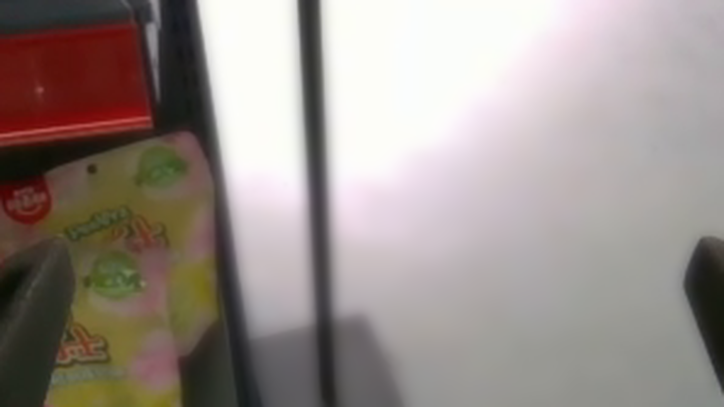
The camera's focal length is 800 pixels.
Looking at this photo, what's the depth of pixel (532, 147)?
1.65 meters
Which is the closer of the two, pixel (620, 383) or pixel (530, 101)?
pixel (620, 383)
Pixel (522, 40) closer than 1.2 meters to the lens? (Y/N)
N
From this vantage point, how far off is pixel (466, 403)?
1.24 meters
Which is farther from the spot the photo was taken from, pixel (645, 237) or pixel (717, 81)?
pixel (717, 81)
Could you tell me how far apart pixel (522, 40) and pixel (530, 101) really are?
0.21 meters
